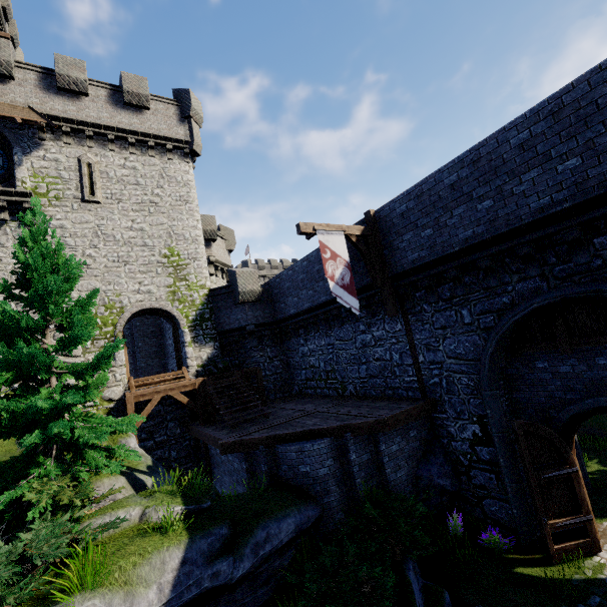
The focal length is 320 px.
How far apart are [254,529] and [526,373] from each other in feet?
27.9

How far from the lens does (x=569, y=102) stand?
6908 millimetres

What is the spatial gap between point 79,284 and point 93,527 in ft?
40.5

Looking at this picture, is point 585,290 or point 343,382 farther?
point 343,382

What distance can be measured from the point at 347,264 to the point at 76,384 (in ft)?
29.3

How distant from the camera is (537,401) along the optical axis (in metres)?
9.20

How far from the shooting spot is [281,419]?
40.7 ft

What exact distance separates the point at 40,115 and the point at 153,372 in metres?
16.2

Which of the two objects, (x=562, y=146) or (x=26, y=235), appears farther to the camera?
(x=26, y=235)

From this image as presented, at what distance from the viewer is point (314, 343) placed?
1683 centimetres

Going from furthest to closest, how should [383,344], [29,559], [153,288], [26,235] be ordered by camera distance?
[153,288] > [383,344] > [26,235] > [29,559]

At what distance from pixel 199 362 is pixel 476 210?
49.0ft

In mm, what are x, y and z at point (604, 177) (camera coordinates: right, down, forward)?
(6186, -2579, 6539)

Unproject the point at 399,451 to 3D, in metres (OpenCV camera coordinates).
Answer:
(3.05, 4.70, 10.19)

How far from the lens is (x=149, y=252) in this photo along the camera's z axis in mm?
17626

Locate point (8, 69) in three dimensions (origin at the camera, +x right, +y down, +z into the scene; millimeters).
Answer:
(-14124, -11194, 15415)

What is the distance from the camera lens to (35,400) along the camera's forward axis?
6.70 m

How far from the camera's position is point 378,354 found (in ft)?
42.6

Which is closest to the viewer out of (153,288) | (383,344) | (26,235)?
(26,235)

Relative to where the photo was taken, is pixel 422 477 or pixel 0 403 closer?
pixel 0 403

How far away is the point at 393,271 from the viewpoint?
449 inches

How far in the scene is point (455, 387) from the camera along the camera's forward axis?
10.3m

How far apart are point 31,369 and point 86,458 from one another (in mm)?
2462
